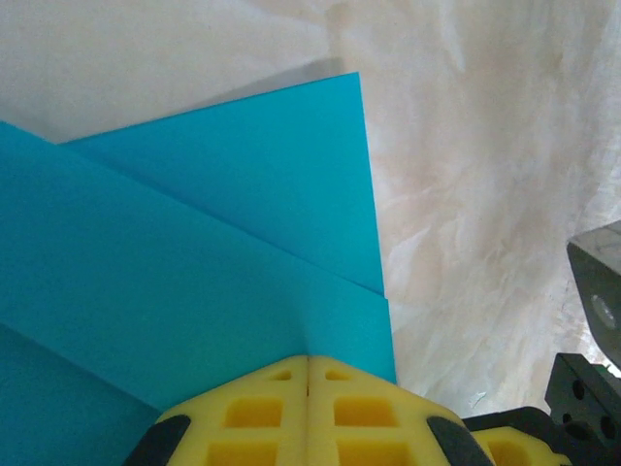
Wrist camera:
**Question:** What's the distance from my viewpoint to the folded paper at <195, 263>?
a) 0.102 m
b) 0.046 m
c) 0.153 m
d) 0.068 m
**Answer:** d

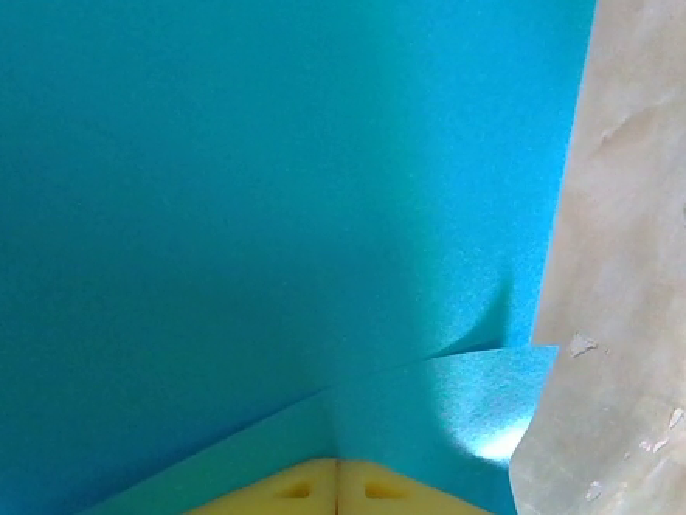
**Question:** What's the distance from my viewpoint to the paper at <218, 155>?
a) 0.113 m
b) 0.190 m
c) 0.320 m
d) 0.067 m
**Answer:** d

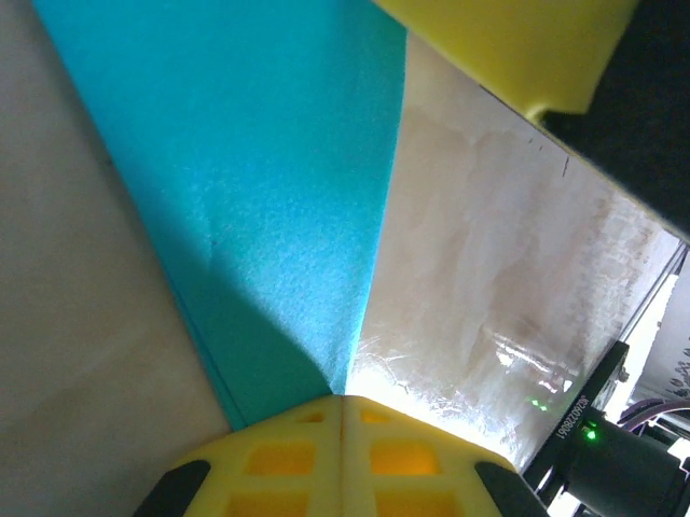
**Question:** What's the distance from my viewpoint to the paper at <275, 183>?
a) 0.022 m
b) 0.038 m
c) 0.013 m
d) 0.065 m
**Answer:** d

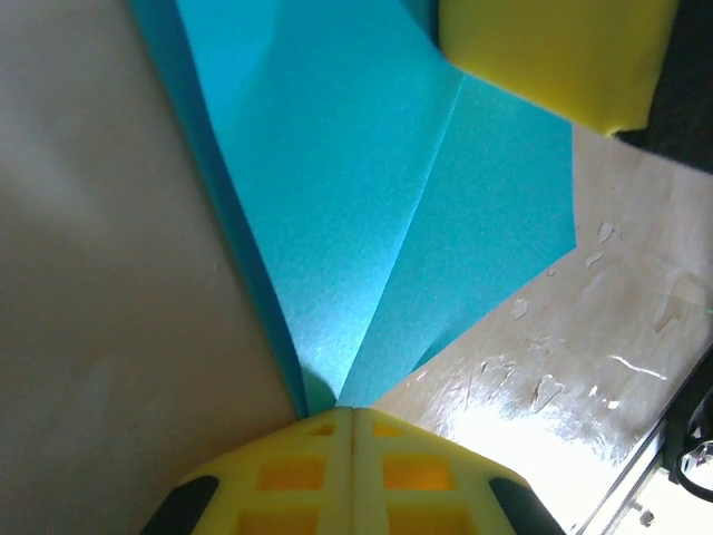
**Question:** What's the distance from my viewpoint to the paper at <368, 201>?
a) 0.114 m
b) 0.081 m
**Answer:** b

